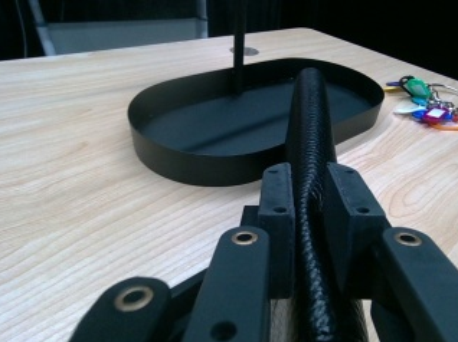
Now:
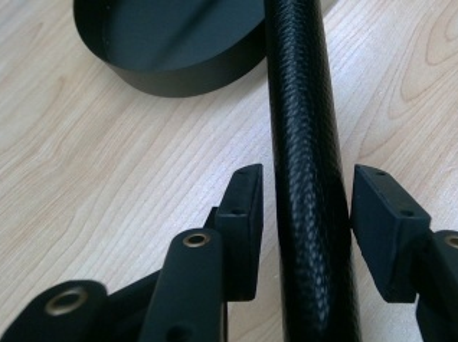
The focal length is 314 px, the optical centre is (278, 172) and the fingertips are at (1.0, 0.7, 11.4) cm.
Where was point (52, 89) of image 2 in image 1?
[70, 147]
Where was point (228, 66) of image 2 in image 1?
[237, 170]
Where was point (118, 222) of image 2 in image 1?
[69, 264]
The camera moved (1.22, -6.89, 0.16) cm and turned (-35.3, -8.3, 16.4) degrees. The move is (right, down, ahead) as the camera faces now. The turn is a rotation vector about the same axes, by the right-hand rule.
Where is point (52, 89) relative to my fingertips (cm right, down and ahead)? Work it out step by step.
In image 1: (70, 147)
Lens distortion: small
Corrected for the turn = (70, 147) rotated by (35.3, 8.3, -16.4) degrees = (69, -2)
Disparity in y = -2 - 89 = -91 px
Pixels from centre = -2 - 172 = -174 px
Depth = (focal length × move down - pixels from centre × move ahead) / disparity = (314 × (-6.89) - (-174) × 0.16) / (-91) = (-2163.46 - (-27.84)) / (-91) = -2135.62 / (-91) = 23.5 cm
Right of the camera ≈ -17.1 cm
Down from the camera ≈ -6.3 cm
Offset = (right, down, depth) - fingertips = (-17.1, -6.3, 23.5) - (1.0, 0.7, 11.4) = (-18.1, -7.0, 12.1) cm
Between the fingers? no
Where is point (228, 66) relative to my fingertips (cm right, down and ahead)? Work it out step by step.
In image 1: (237, 170)
Lens distortion: small
Corrected for the turn = (237, 170) rotated by (35.3, 8.3, -16.4) degrees = (249, -41)
Disparity in y = -41 - 66 = -107 px
Pixels from centre = -41 - 172 = -213 px
Depth = (focal length × move down - pixels from centre × move ahead) / disparity = (314 × (-6.89) - (-213) × 0.16) / (-107) = (-2163.46 - (-34.08)) / (-107) = -2129.38 / (-107) = 19.9 cm
Right of the camera = (x - centre x) × depth / focal length = (228 - 278) × 19.9 / 314 = -3.2 cm
Down from the camera = (y - centre y) × depth / focal length = (66 - 172) × 19.9 / 314 = -6.7 cm
Offset = (right, down, depth) - fingertips = (-3.2, -6.7, 19.9) - (1.0, 0.7, 11.4) = (-4.2, -7.4, 8.5) cm
Between the fingers? no
